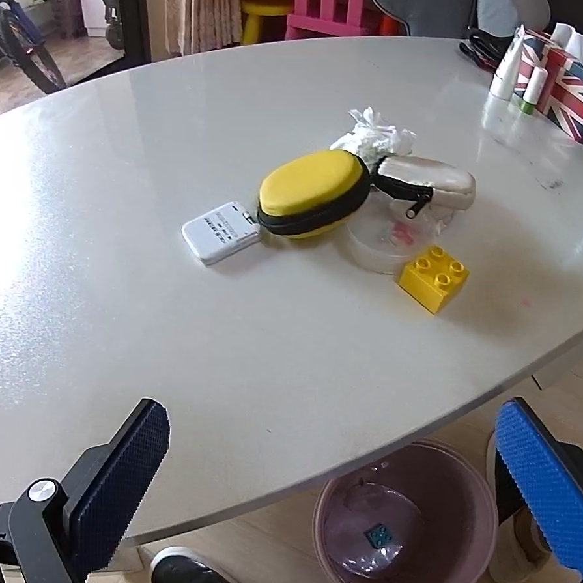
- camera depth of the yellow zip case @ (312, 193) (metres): 0.24
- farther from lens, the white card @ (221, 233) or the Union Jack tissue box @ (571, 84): Union Jack tissue box
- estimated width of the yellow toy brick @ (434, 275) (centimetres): 3
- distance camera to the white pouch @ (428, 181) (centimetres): 26
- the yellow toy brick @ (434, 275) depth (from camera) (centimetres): 24
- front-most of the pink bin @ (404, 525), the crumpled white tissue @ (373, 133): crumpled white tissue
